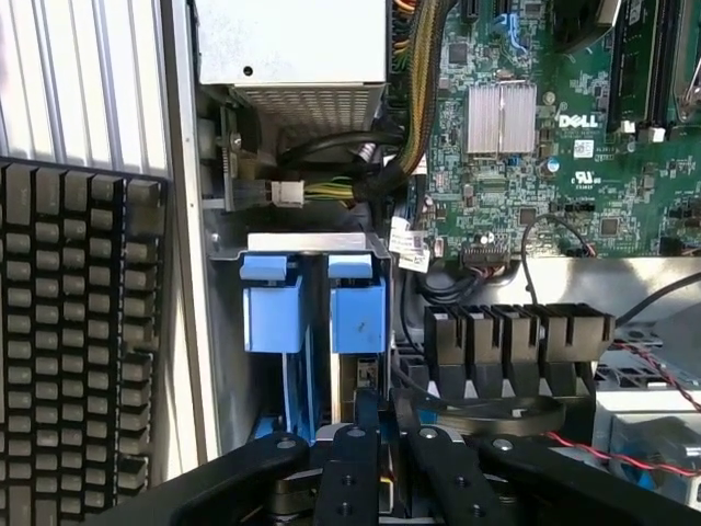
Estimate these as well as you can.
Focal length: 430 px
Of the spot at <663, 294> and the spot at <618, 309>, the one sitting further away is the spot at <618, 309>.
The direct distance between the spot at <136, 229> and the spot at <663, 294> works out to 0.355m.
The direct distance between the spot at <90, 341> and the spot at <574, 252> works out to 0.347m.
The segment joining the spot at <284, 70> and the spot at <618, 309> has a length of 0.304m.
Comparing the spot at <136, 229> and the spot at <284, 70>, the smaller distance from the camera belongs to the spot at <284, 70>.
Seen from the camera, of the spot at <90, 341> and the spot at <498, 375> the further one is the spot at <90, 341>.
The depth at the spot at <574, 252> is 0.301m.
